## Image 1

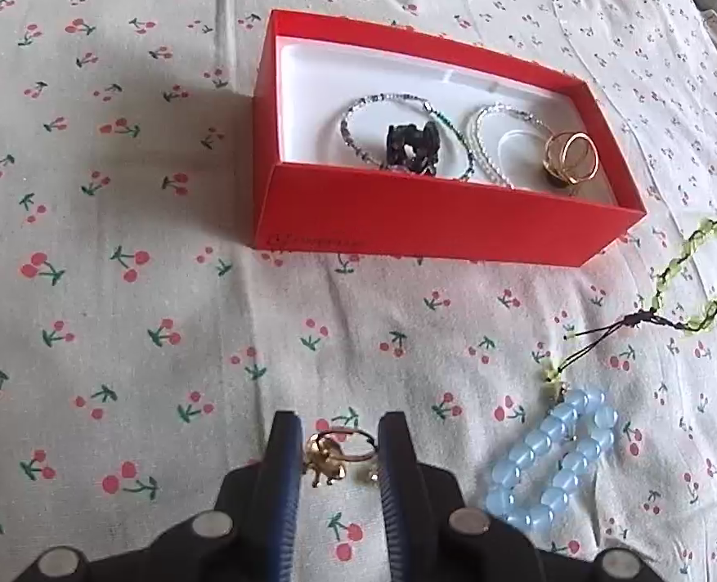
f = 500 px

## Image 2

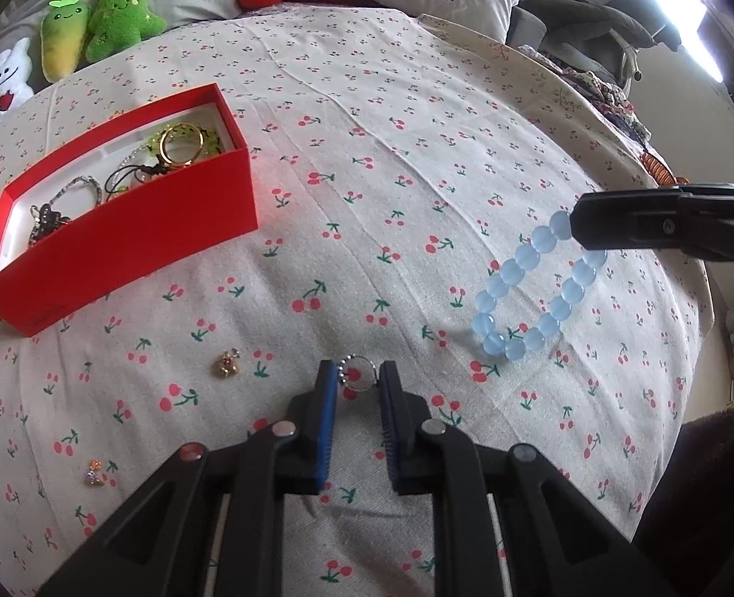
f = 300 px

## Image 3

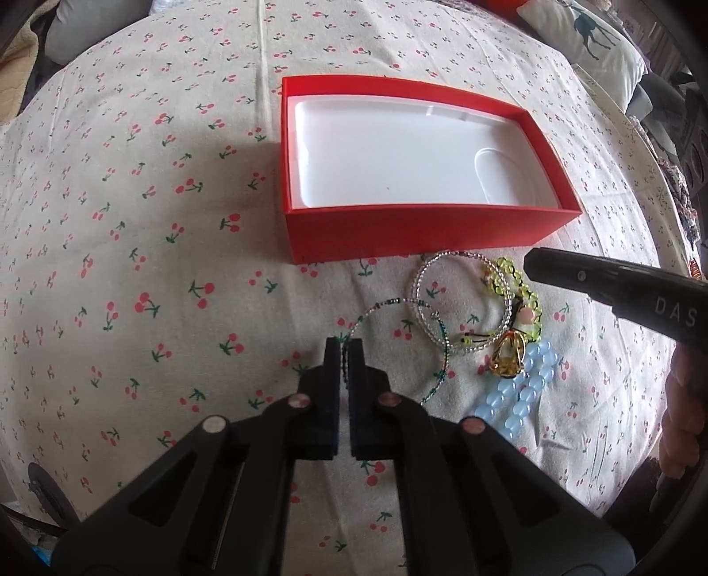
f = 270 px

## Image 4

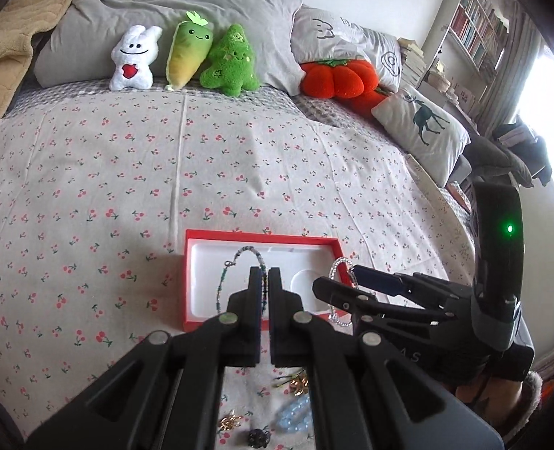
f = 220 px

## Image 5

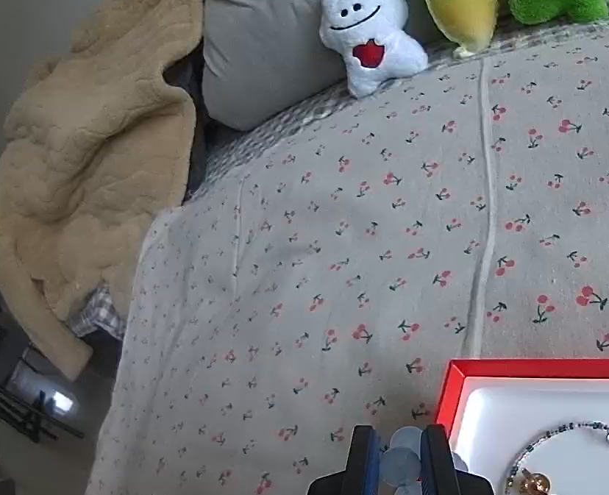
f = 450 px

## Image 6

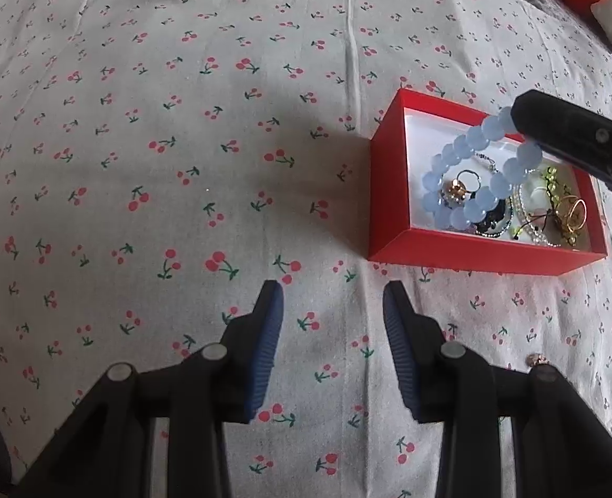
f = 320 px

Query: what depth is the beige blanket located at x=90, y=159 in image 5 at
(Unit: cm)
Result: 87.7
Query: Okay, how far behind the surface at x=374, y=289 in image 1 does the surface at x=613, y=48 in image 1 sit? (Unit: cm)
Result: 19.6
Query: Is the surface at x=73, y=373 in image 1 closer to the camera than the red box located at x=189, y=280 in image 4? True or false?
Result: True
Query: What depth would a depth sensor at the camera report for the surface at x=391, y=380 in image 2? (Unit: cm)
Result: 10.6
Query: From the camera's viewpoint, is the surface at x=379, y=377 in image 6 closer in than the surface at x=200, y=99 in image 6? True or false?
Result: True
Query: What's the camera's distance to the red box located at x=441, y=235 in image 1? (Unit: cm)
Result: 21.2
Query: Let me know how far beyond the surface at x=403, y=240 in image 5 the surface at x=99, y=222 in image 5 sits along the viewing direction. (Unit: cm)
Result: 59.5
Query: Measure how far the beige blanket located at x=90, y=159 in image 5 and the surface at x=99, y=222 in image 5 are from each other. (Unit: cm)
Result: 14.7
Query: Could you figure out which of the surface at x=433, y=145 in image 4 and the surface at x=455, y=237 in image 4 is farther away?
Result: surface at x=433, y=145 in image 4
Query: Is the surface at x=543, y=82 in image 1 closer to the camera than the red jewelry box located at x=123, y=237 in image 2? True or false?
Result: False
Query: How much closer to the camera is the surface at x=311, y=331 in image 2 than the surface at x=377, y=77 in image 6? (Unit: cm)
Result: 9.4
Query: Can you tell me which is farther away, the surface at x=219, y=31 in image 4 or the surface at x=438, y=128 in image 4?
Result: surface at x=438, y=128 in image 4
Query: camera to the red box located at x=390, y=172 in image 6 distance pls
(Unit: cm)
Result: 17.4
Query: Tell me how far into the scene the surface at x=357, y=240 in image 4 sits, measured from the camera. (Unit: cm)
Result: 35.6
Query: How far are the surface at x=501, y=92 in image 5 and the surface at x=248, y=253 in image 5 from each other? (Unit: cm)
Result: 30.4
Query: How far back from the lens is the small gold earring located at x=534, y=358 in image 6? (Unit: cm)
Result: 18.6
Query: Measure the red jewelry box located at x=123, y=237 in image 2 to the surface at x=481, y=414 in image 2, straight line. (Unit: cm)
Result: 18.5
